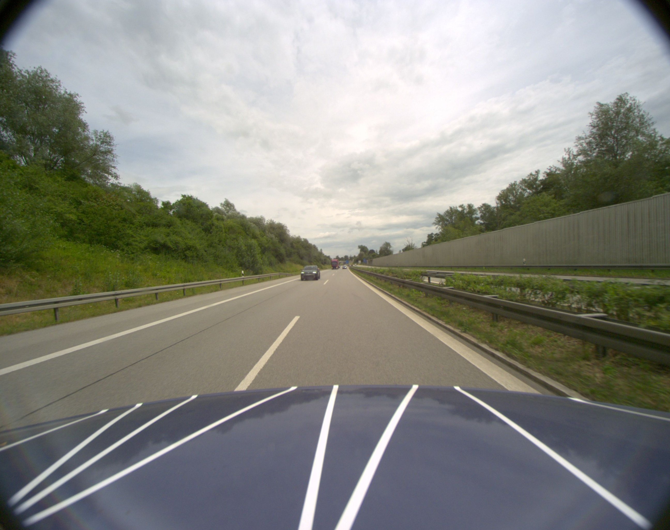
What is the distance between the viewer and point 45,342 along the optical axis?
5.73 meters

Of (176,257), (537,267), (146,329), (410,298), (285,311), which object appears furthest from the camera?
(176,257)

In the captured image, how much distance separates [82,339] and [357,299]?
905 centimetres

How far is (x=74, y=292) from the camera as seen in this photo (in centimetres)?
1136

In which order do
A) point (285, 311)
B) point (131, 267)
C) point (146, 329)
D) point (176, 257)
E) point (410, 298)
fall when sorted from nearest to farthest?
point (146, 329) < point (285, 311) < point (410, 298) < point (131, 267) < point (176, 257)

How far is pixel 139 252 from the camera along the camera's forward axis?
18458mm

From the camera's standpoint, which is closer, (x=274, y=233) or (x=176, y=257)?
(x=176, y=257)

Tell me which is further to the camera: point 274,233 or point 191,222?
point 274,233

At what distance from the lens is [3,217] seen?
391 inches

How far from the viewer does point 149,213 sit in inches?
910

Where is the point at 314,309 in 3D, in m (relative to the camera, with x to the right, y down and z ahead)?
(-0.83, 1.58, 8.81)

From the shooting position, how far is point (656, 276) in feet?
39.9

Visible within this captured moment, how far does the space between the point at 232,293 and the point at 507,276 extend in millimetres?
20700

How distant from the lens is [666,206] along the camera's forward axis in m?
13.2

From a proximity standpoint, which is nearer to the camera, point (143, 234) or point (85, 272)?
point (85, 272)

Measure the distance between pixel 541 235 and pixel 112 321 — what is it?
1164 inches

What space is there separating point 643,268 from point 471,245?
19.6m

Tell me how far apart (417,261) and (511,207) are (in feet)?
157

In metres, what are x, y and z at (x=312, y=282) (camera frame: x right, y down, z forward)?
(-2.33, 1.43, 22.91)

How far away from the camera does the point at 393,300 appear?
34.1 ft

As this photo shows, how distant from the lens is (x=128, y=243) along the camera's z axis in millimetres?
17950

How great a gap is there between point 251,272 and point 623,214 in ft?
116

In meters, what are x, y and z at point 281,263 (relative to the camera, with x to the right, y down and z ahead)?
(-12.38, -0.90, 52.75)
